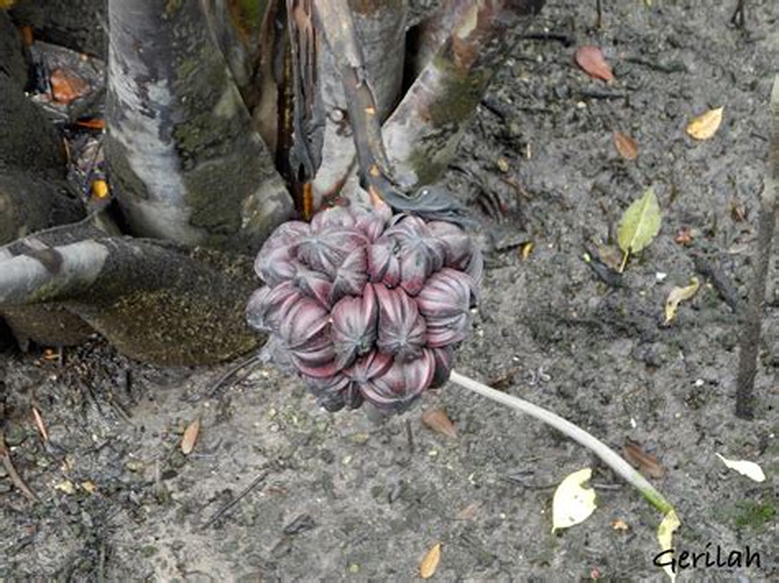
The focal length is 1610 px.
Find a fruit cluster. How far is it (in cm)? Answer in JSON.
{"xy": [367, 304], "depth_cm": 180.9}
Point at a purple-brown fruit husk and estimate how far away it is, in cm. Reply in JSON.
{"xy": [354, 327], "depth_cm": 181.1}
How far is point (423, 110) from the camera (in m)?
2.398
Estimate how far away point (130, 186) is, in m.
2.451
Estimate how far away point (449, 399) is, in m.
2.707
